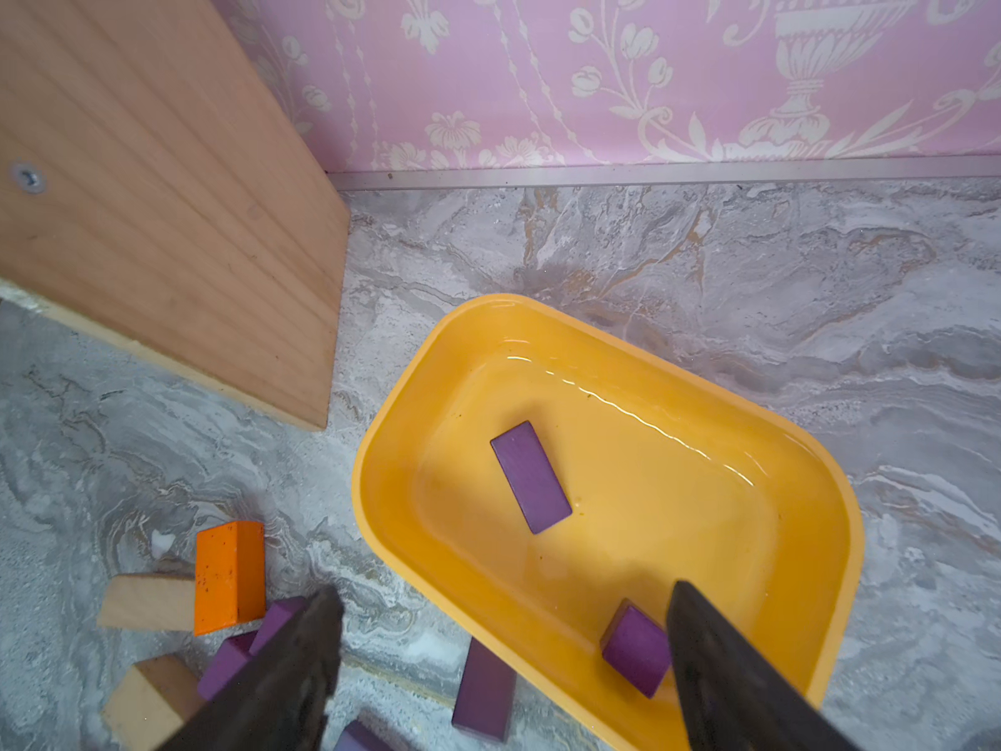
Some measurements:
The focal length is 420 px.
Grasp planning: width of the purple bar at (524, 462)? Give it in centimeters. Around 2.9 centimeters
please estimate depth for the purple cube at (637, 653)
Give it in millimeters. Around 220 millimeters
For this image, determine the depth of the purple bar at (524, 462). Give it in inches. Around 10.8 inches
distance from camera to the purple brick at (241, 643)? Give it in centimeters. Around 26.2 centimeters
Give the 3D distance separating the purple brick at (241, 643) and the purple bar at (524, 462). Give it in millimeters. Around 205 millimeters
